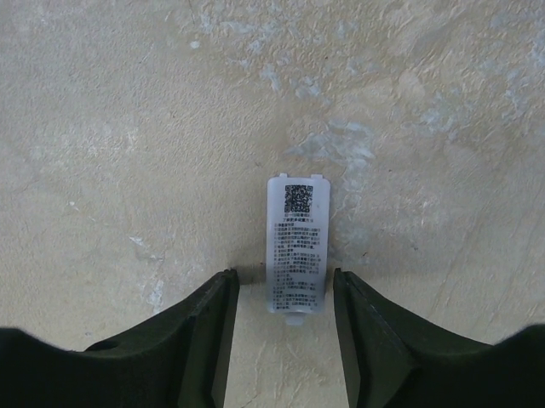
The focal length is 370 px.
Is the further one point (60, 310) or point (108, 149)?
point (60, 310)

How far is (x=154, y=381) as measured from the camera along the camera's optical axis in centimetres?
6.0

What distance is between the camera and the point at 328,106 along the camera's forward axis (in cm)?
13.5

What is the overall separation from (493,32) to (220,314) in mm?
133

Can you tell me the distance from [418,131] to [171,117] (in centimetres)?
9.2

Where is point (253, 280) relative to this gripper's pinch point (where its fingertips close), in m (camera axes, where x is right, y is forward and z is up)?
(-0.013, 0.009, -0.004)

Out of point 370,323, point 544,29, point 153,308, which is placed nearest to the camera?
point 370,323

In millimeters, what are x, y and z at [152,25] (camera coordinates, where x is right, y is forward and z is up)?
(-41, 129, 61)

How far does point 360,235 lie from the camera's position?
149 mm

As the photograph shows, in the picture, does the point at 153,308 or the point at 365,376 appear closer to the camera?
the point at 365,376

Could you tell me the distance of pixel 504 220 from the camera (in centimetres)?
14.6

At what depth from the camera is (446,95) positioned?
0.132 metres

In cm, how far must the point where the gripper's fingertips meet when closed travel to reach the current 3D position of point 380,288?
4.3

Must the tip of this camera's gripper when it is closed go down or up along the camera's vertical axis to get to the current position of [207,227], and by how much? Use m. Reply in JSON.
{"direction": "up", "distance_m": 0.019}

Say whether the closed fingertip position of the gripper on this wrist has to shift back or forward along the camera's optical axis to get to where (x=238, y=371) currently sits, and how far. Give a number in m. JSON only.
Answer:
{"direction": "forward", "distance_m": 0.023}

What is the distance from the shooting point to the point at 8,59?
5.25 inches

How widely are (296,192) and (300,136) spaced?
21 mm

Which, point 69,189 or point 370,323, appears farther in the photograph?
point 69,189

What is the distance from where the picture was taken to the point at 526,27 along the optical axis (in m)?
0.125

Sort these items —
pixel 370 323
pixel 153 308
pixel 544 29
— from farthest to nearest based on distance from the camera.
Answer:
pixel 153 308 → pixel 544 29 → pixel 370 323

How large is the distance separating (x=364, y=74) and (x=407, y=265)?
0.079 m

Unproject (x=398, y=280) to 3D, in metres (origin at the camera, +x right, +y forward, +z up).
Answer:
(0.054, 0.155, -0.033)

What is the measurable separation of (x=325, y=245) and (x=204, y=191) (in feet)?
0.169

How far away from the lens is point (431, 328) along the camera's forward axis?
81 millimetres

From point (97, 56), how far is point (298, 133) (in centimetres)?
7.5

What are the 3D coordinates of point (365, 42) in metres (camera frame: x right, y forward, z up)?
(0.033, 0.128, 0.057)

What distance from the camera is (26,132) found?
141 mm
